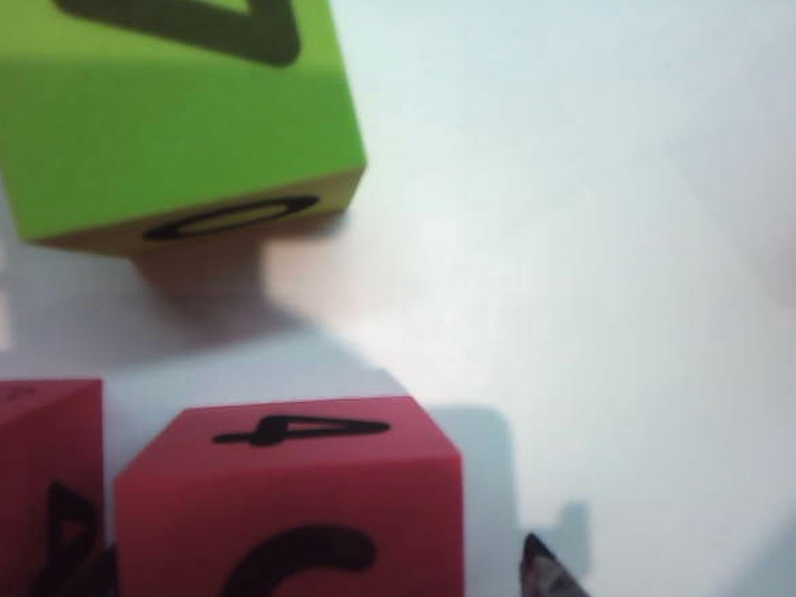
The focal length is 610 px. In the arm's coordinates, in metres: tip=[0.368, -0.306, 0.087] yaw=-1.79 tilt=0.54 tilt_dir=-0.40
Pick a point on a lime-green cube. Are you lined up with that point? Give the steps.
Lime-green cube: at (161, 113)
Spot straight below the gripper: (331, 556)
Offset right in the picture ≈ -0.025 m
Offset up in the picture ≈ 0.065 m
Picture right, in the arm's axes = (cos(yaw), sin(yaw)) = (cos(-1.79), sin(-1.79)) = (-0.217, -0.976)
Picture up, in the arm's axes = (-sin(yaw), cos(yaw)) = (0.976, -0.217)
Move = offset right · picture right + offset up · picture up = -0.025 · (-0.217, -0.976) + 0.065 · (0.976, -0.217) = (0.069, 0.010) m
Target = tip + move = (0.368, -0.306) + (0.069, 0.010) = (0.437, -0.296) m
Length of the move = √(0.069² + 0.010²) = 0.070 m
Lined up (within 0.02 m)? 0.070 ≥ 0.02, so no
